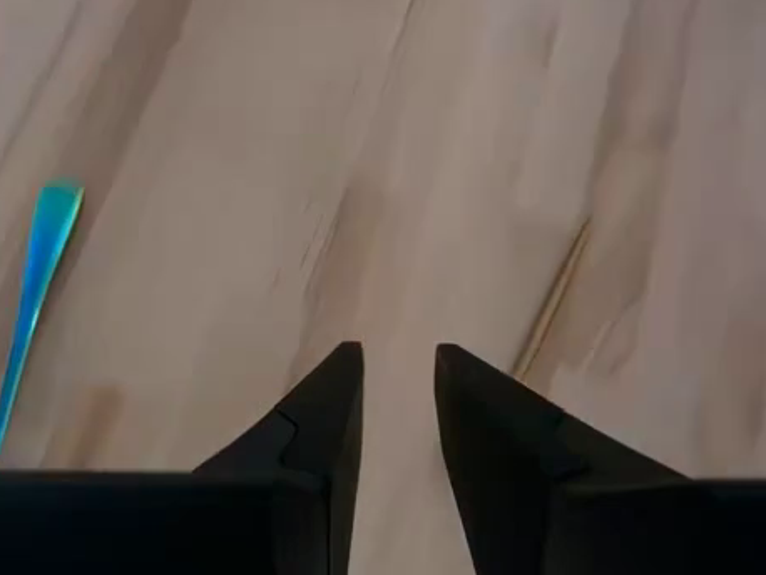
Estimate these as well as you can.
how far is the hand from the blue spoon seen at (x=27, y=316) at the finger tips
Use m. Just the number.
0.206
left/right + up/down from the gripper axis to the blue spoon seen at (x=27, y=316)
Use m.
0.158 to the left, 0.043 down
